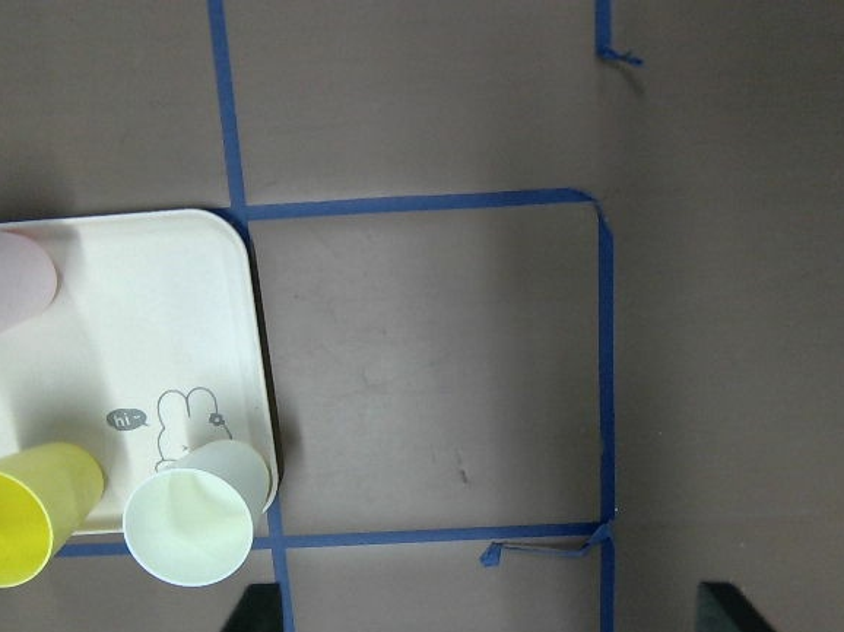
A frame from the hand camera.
hand lateral shift for the white cup @ x=192, y=514: 19.1 centimeters to the left
the yellow cup @ x=35, y=495 horizontal offset from tool tip: 25.3 centimeters to the left
TCP to the yellow cup @ x=35, y=495 along tool axis: 22.9 centimeters
